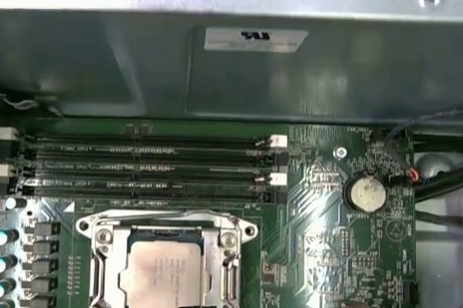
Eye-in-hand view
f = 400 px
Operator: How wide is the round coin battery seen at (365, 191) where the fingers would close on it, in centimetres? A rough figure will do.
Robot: 2 cm.
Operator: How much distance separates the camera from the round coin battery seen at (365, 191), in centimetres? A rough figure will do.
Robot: 22 cm.
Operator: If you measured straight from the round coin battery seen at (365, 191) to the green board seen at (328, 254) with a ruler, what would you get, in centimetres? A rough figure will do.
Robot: 4 cm.
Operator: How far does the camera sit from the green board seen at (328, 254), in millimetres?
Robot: 225 mm.
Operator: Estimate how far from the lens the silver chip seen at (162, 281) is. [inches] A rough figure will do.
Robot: 8 in.
